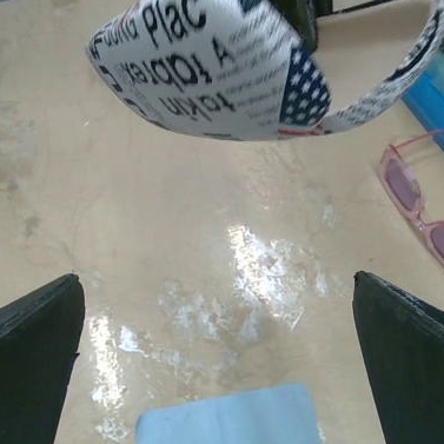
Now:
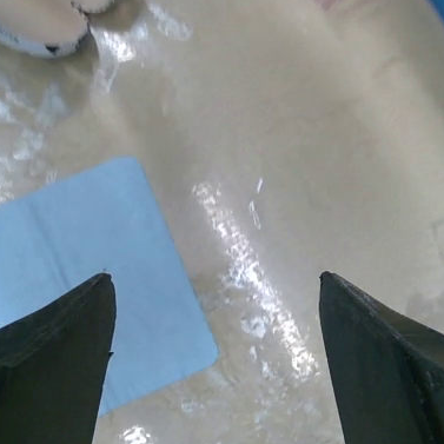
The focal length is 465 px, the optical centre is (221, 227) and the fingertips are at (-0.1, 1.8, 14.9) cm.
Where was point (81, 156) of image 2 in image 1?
[263, 376]
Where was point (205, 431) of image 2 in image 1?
out of view
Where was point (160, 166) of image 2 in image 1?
[324, 399]
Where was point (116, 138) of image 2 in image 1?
[292, 368]
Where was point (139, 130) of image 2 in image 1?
[311, 365]
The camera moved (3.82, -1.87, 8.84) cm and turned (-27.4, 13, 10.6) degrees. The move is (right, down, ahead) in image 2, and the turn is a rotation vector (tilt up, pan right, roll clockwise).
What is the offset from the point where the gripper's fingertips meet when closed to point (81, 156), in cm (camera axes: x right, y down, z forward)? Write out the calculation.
Match in image 1: (263, 376)
Lens distortion: small
Corrected for the turn = (263, 376) rotated by (27.4, -13, -10.6) degrees = (161, 148)
Parallax in x = 161 - 81 = 80 px
Pixels from centre = 161 - 221 = -60 px
Depth = (focal length * move right - pixels from centre * move ahead) / parallax = (465 * 3.82 - (-60) * 8.84) / 80 = (1776.3 - (-530.4)) / 80 = 2306.7 / 80 = 28.8 cm
Right of the camera = (x - centre x) * depth / focal length = (81 - 221) * 28.8 / 465 = -8.7 cm
Down from the camera = (y - centre y) * depth / focal length = (156 - 227) * 28.8 / 465 = -4.4 cm
Offset = (right, down, depth) - fingertips = (-8.7, -4.4, 28.8) - (-0.1, 1.8, 14.9) = (-8.6, -6.2, 13.9) cm
Between the fingers? no
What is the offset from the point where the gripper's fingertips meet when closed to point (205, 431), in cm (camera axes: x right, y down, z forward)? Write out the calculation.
Match in image 1: out of view, so can't triangulate
Depth ≈ 28.2 cm
Right of the camera = (x - centre x) * depth / focal length = (205 - 221) * 28.2 / 465 = -1.0 cm
Down from the camera = (y - centre y) * depth / focal length = (431 - 227) * 28.2 / 465 = 12.4 cm
Offset = (right, down, depth) - fingertips = (-1.0, 12.4, 28.2) - (-0.1, 1.8, 14.9) = (-0.9, 10.6, 13.3) cm
Between the fingers? no
